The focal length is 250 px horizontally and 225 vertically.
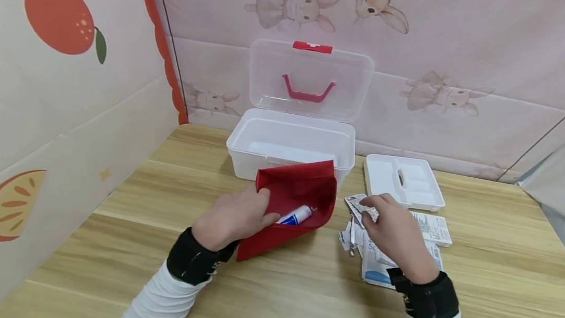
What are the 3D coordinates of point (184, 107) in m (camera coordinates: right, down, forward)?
(-0.277, -0.160, 0.732)

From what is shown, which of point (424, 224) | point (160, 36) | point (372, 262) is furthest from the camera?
point (160, 36)

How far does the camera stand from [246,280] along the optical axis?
0.433 metres

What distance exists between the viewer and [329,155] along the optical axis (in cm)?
68.3

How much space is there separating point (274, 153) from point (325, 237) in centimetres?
28.3

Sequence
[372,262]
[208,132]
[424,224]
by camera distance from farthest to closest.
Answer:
[208,132] > [424,224] > [372,262]

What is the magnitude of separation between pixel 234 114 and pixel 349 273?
0.532 meters

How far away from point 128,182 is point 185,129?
0.737 ft

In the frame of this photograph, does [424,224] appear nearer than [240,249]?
No

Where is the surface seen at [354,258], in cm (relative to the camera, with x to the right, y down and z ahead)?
(13.9, 21.3, 46.8)

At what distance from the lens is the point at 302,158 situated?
683 millimetres

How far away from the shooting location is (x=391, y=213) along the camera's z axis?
0.350m

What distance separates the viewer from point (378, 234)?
1.164 feet

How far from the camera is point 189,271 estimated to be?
0.295 m

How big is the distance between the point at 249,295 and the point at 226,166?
0.333m

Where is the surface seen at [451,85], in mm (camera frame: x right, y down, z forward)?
(383, -184, 542)

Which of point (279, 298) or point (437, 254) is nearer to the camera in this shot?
point (279, 298)

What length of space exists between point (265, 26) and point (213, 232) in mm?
491

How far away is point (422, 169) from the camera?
0.617 metres

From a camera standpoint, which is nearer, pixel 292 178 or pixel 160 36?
pixel 292 178

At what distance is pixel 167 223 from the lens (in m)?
0.510

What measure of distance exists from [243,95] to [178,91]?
0.173 meters

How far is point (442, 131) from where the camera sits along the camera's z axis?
0.615 metres
